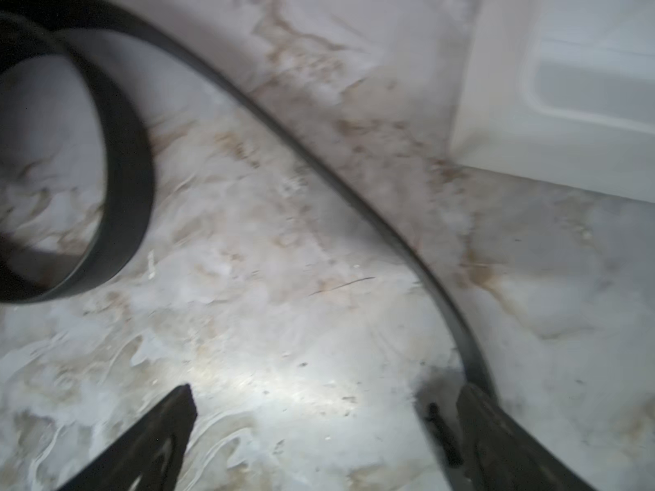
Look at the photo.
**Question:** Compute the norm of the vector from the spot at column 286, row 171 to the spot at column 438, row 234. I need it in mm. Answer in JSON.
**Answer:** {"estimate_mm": 103}

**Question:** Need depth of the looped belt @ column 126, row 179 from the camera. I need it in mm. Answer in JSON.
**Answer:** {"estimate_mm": 161}

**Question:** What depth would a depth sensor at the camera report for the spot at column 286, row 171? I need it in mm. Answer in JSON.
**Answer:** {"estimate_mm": 178}

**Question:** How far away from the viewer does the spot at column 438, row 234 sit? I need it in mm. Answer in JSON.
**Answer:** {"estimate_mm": 172}

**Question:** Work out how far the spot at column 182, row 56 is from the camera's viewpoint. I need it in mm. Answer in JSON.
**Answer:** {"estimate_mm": 178}

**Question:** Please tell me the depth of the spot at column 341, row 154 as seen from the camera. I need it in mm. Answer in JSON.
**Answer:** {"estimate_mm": 175}

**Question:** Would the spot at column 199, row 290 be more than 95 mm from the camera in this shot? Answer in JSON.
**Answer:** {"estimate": true}

